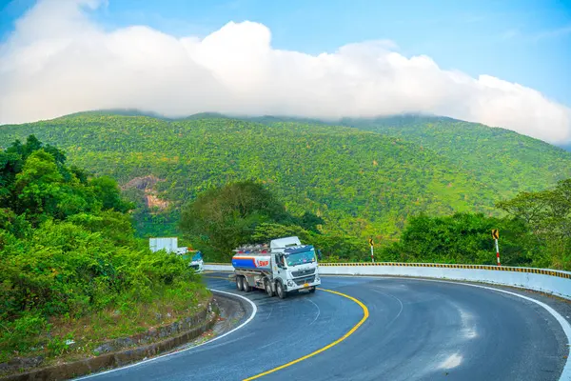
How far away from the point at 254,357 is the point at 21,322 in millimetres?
5565

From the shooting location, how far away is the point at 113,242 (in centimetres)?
2202

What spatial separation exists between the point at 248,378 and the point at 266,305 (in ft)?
40.3

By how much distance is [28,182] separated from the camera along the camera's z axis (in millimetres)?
21797

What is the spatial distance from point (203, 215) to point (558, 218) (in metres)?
44.3

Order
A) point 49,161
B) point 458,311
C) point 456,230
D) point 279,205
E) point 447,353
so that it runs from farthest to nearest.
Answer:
point 279,205, point 456,230, point 49,161, point 458,311, point 447,353

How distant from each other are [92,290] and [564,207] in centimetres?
4749

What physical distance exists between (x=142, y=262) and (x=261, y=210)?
4960 centimetres

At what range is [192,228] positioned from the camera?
6819 centimetres

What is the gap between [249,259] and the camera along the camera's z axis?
2672 centimetres

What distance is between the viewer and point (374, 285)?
80.9ft

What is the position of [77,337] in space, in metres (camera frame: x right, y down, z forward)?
(-5.13, 3.62, 11.39)

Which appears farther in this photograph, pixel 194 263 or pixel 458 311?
pixel 194 263

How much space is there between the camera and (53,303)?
12578mm

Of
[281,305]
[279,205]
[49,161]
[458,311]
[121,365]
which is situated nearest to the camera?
[121,365]

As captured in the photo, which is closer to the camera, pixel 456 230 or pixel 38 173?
pixel 38 173

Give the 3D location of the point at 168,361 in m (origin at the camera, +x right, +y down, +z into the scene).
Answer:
(-2.75, 4.03, 10.89)

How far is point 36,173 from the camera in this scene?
21844 millimetres

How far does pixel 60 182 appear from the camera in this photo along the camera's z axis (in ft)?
81.7

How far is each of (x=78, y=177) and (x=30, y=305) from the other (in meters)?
28.4

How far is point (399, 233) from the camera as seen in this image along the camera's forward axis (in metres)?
75.0

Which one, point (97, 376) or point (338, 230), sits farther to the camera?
point (338, 230)

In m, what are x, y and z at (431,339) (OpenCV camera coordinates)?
(3.39, 3.45, 10.71)
